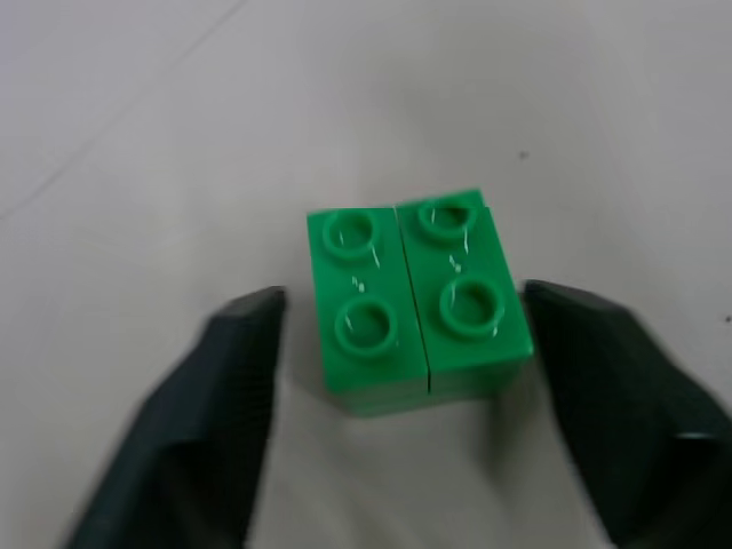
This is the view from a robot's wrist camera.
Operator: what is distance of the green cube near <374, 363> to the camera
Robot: Approximately 0.079 m
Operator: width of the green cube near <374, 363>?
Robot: Approximately 0.018 m
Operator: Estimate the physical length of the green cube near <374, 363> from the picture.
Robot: Approximately 0.041 m
